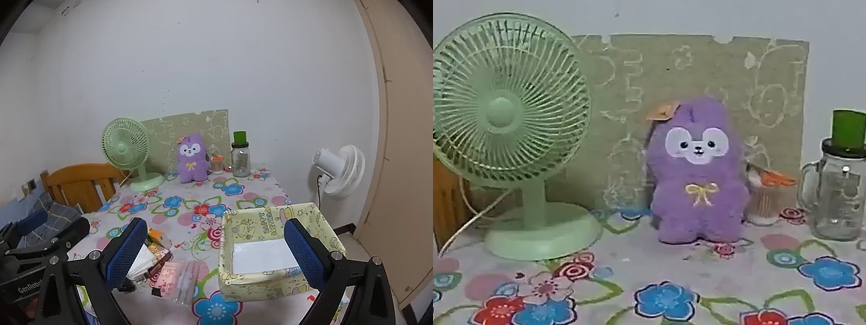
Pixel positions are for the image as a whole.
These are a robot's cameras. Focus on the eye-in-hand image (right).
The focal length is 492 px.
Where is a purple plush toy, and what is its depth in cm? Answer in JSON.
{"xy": [698, 170], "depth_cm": 68.8}
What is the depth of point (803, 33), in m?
0.731
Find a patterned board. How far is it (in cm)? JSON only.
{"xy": [700, 87], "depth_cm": 76.0}
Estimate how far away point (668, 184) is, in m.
0.698
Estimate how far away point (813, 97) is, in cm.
77.4
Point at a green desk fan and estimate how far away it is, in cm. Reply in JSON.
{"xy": [509, 127], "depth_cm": 53.2}
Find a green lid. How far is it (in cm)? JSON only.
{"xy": [850, 130], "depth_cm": 66.1}
